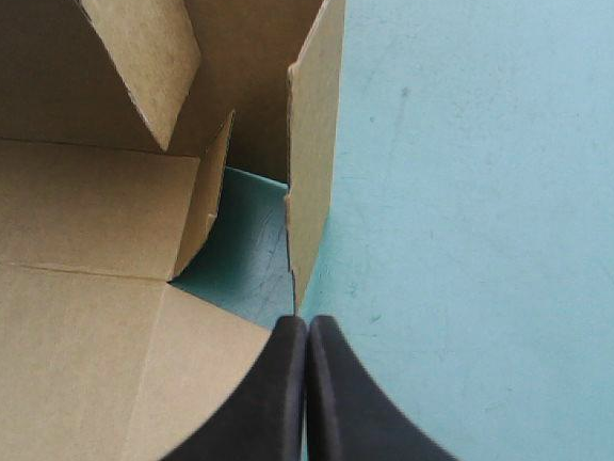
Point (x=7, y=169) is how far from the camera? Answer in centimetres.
Estimated at 38.6 cm.
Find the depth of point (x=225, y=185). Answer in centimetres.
Looks like 38.4 cm.
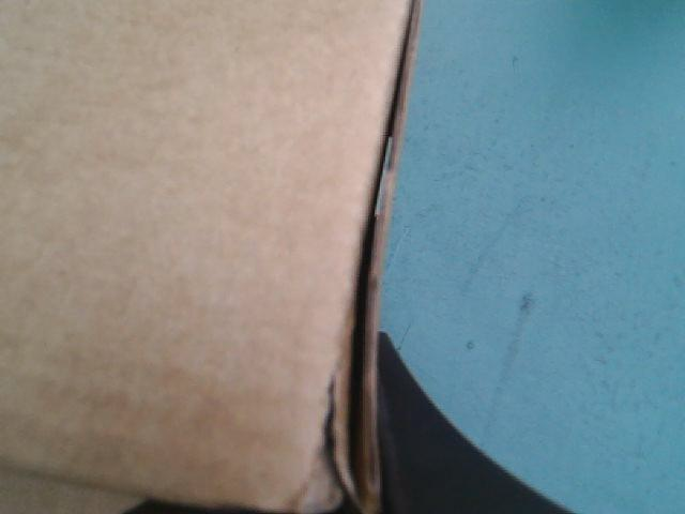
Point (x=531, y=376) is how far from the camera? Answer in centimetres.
Estimated at 26.6 cm.
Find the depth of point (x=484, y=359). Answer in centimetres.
Looks like 26.8 cm.
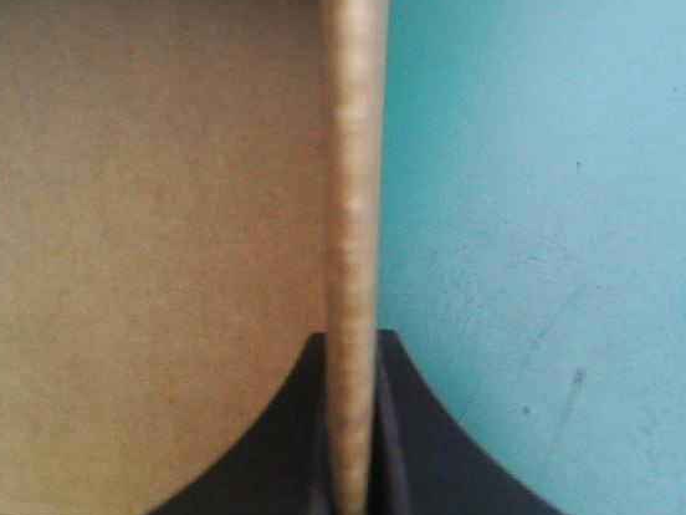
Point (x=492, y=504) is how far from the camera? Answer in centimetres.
Estimated at 6.8 cm.
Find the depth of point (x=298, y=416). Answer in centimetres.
Looks like 8.8 cm.
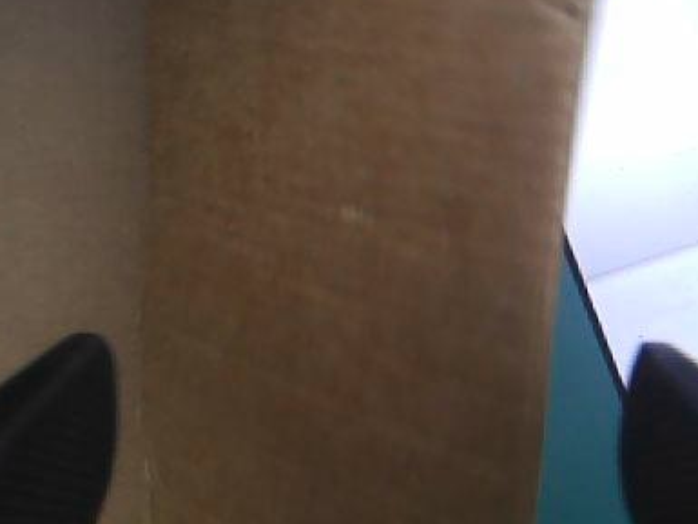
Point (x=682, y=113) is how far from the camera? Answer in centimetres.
Estimated at 28.0 cm.
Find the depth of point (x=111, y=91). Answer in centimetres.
Looks like 25.5 cm.
